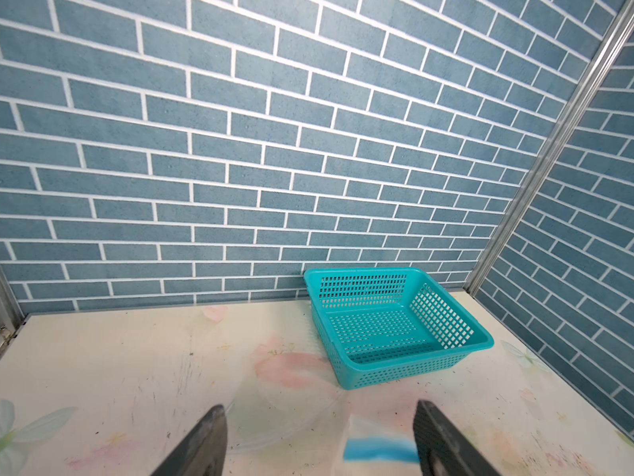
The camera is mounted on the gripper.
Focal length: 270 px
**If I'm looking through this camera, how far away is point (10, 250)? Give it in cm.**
46 centimetres.

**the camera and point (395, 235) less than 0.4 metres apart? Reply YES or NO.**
NO.

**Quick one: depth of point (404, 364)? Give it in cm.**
43 centimetres.

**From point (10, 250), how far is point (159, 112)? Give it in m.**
0.34 metres.

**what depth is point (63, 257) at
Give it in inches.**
19 inches.

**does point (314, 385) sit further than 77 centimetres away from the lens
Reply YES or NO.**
NO.

